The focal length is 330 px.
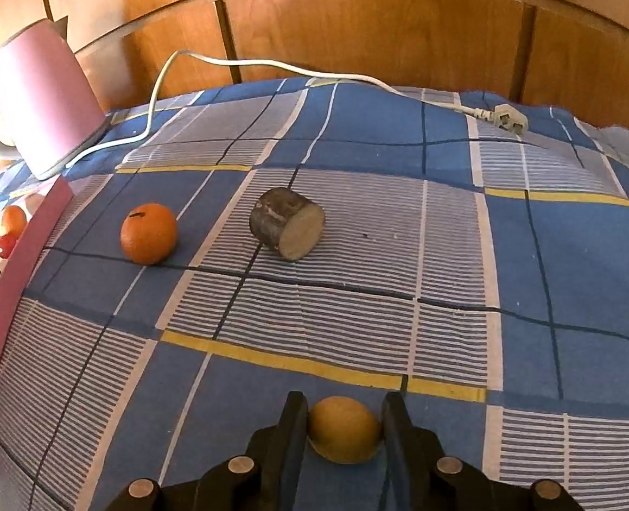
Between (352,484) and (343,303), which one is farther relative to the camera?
(343,303)

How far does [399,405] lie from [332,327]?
6.0 cm

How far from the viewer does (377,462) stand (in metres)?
0.106

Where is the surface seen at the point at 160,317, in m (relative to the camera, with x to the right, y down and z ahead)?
(-0.086, 0.031, 0.168)

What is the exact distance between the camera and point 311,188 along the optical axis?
230 mm

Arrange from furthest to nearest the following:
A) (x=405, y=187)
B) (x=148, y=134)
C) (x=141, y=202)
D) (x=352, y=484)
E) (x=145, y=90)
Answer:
(x=145, y=90), (x=148, y=134), (x=141, y=202), (x=405, y=187), (x=352, y=484)

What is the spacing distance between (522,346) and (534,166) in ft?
0.476

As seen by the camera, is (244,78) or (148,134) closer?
(148,134)

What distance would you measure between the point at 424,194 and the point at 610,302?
0.462 ft

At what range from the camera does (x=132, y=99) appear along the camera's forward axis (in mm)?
484

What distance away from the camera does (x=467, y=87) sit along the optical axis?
358 mm

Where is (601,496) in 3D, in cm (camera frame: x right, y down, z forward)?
(12.2, 9.6, 7.2)

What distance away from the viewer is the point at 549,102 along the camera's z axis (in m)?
0.324

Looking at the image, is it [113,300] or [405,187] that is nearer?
[113,300]

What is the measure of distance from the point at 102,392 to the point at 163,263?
0.291ft

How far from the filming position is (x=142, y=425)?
12.4cm

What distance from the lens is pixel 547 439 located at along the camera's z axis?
0.098 meters

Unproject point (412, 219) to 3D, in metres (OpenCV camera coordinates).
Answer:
(0.060, -0.023, 0.199)

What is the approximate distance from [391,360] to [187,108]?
1.325 feet

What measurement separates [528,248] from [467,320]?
2.88 inches

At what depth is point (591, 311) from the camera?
0.450ft

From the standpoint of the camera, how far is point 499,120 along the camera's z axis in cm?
26.2

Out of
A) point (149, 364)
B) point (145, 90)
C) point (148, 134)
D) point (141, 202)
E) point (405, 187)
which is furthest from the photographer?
point (145, 90)
